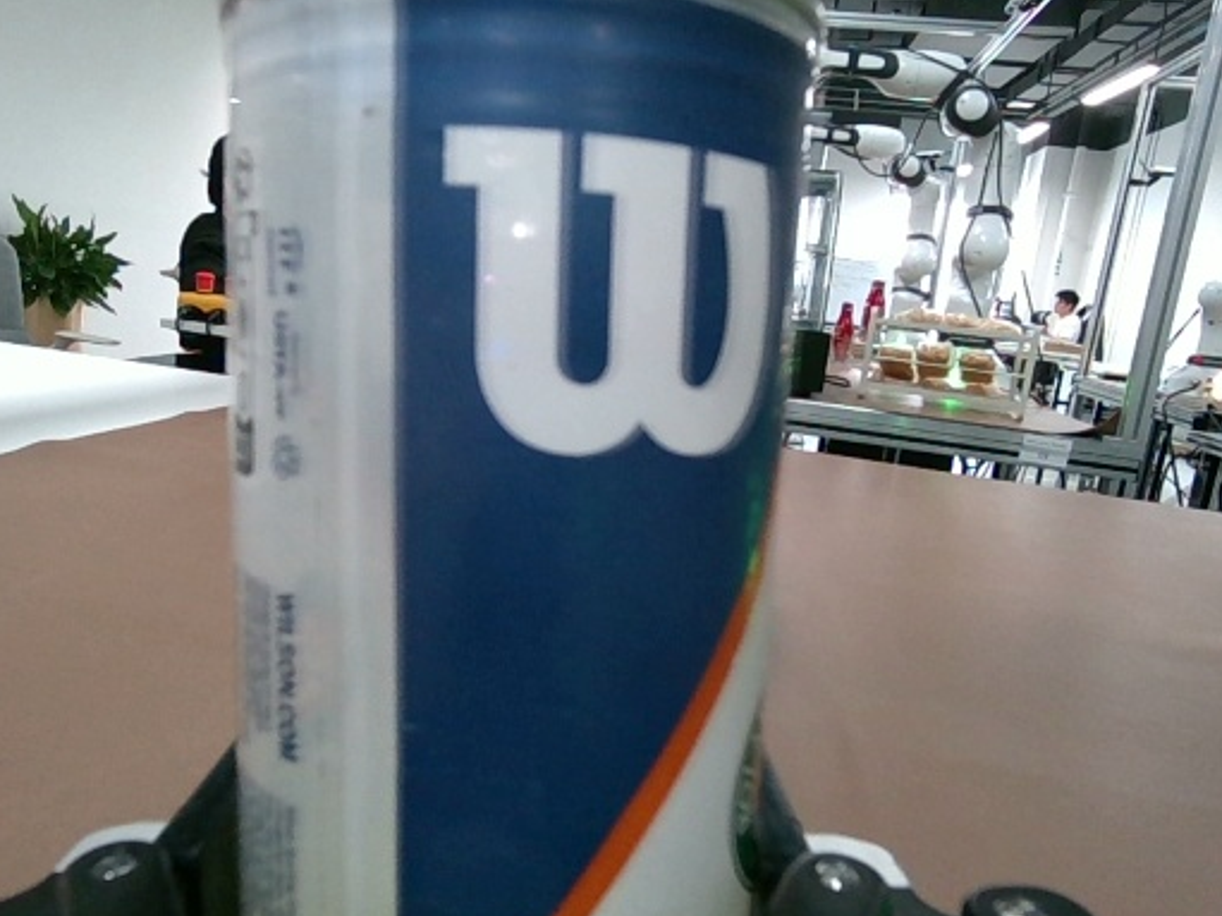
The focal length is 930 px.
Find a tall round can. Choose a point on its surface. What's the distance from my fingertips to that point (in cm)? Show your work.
Where the fingertips would meet: at (501, 803), depth ≈ 16.4 cm
Tall round can: at (517, 130), depth ≈ 7.7 cm
Ahead = object depth − fingertip depth = 7.7 − 16.4 = -8.7 cm
Right of the fingertips ≈ 0.7 cm
Down from the fingertips ≈ -8.9 cm
Straight-line distance = √(ahead² + right² + down²) = √((-8.7)² + 0.7² + (-8.9)²) = 12.5 cm
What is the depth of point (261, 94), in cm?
8.3
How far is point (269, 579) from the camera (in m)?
0.090
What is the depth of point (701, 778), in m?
0.096
